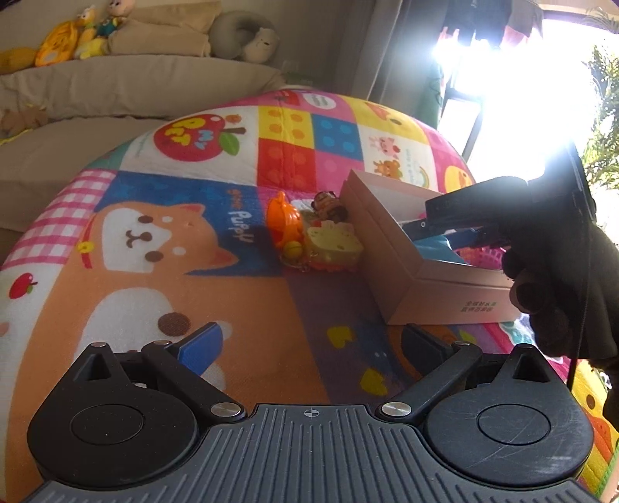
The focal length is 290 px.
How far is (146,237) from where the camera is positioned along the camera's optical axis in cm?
24.1

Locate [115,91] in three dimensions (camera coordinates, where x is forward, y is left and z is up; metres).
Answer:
(0.822, 0.782, 0.660)

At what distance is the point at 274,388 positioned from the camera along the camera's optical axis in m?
0.160

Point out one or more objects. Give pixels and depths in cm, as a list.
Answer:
- box (406, 271): 21.5 cm
- colourful patchwork play mat (174, 271): 21.8 cm
- yellow cat-face toy (333, 244): 26.6 cm
- orange pumpkin toy (284, 223): 27.1 cm

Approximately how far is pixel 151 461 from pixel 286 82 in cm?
117.3

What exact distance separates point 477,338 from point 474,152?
2.894 metres

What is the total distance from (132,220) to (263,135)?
10.17 inches

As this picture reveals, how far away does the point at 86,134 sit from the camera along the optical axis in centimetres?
65.9

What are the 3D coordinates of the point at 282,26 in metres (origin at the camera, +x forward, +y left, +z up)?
(1.018, 0.128, 1.050)

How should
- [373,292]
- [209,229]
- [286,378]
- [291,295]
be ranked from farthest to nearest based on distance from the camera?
1. [209,229]
2. [373,292]
3. [291,295]
4. [286,378]

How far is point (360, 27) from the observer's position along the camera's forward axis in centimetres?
77.4

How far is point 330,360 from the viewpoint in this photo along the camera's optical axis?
0.189 m

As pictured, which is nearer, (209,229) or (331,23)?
(209,229)

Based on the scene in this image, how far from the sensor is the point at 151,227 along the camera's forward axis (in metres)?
0.255

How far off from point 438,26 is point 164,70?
116.2cm

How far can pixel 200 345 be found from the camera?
0.365 ft

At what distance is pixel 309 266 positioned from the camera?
0.266 meters

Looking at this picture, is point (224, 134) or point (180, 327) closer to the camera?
point (180, 327)
